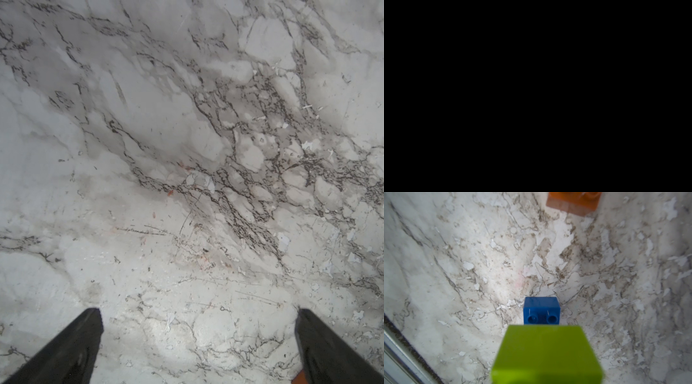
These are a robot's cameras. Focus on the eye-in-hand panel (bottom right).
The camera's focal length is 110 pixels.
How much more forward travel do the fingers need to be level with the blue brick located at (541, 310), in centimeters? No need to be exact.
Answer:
1 centimeter
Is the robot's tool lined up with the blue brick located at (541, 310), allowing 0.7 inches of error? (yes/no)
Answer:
no
